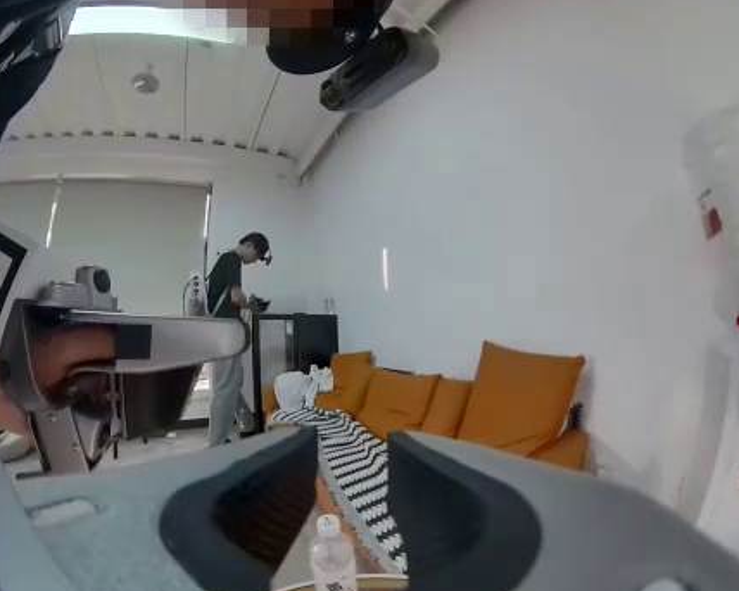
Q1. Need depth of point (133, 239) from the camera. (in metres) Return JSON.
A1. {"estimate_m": 2.2}

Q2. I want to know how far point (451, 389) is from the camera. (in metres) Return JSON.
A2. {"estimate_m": 1.1}

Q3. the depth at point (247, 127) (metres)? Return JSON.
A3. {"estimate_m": 2.3}

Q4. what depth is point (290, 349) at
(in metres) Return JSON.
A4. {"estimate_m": 2.1}

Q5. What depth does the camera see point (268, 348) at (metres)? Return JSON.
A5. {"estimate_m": 2.0}

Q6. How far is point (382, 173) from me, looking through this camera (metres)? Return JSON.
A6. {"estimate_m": 1.8}

